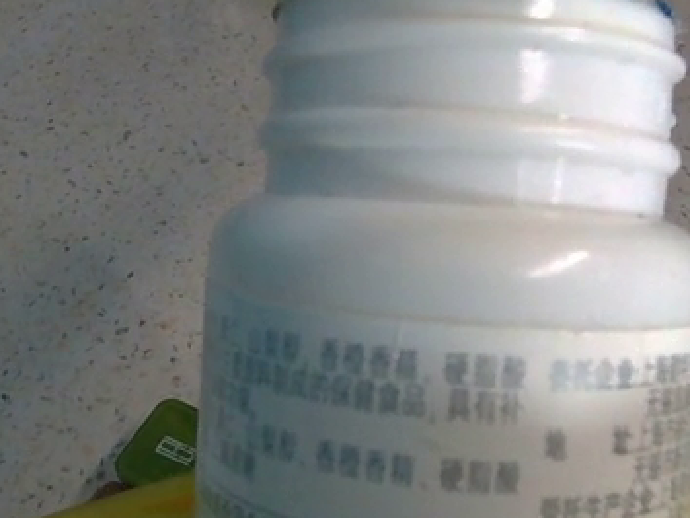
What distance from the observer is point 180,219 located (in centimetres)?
33.7

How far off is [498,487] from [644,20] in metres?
0.035

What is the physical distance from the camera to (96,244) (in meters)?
0.328

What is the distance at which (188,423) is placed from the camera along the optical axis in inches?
9.47

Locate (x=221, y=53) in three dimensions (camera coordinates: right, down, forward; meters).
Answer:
(-0.068, -0.115, 0.426)

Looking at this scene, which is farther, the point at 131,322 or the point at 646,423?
the point at 131,322

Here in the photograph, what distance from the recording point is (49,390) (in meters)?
0.280

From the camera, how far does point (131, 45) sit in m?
0.432

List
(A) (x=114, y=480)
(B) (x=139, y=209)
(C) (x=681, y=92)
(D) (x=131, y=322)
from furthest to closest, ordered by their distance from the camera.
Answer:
(C) (x=681, y=92) > (B) (x=139, y=209) > (D) (x=131, y=322) > (A) (x=114, y=480)

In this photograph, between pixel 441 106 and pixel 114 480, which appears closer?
pixel 441 106

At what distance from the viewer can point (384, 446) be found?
0.049m

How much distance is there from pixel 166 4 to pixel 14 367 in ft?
0.858

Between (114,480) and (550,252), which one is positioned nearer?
(550,252)

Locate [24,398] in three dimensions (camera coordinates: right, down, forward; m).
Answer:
(-0.112, 0.049, 0.279)

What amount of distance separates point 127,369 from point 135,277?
4.5 cm

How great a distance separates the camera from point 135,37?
438mm

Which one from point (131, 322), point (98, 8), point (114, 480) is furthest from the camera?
point (98, 8)

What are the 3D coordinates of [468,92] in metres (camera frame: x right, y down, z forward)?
(0.008, -0.011, 0.050)

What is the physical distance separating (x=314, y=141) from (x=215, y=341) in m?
0.017

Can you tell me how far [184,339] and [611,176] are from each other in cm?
25.6

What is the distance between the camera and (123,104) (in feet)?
1.295

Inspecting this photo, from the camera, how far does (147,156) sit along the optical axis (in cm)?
36.7
